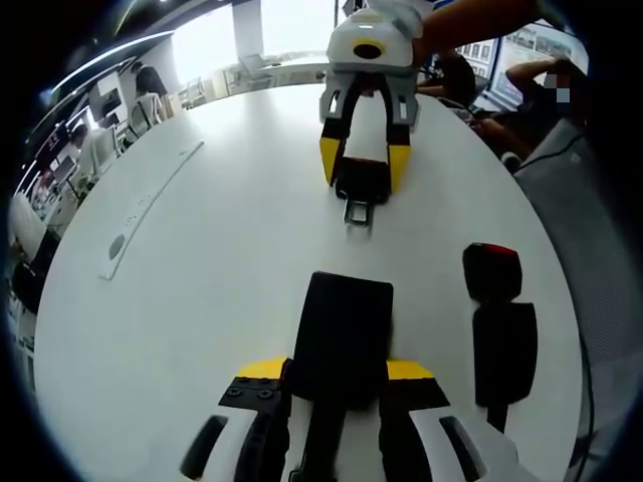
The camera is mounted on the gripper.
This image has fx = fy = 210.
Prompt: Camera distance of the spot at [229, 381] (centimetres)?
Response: The depth is 12.0cm.

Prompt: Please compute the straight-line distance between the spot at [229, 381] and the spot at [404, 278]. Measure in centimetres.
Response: Roughly 15.4cm in a straight line.

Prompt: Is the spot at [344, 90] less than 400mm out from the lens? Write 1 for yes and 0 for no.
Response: 1

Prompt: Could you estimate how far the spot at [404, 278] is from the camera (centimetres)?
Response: Maybe 16.3cm.

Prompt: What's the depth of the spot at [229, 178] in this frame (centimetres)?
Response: Looks like 24.2cm.

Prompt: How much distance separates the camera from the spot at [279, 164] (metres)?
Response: Approximately 0.252m.

